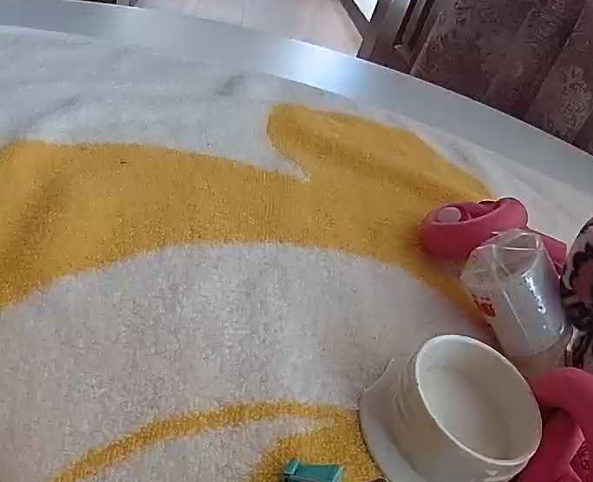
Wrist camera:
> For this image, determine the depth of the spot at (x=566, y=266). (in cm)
18.8 centimetres.
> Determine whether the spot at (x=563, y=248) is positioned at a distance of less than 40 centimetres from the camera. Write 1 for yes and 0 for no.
1
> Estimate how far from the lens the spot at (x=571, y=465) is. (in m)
0.152 metres.
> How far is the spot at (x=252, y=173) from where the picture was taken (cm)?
25.5 centimetres.
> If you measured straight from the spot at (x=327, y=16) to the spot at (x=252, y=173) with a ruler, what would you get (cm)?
341.9 centimetres.
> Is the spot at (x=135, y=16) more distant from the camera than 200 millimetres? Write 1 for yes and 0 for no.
1
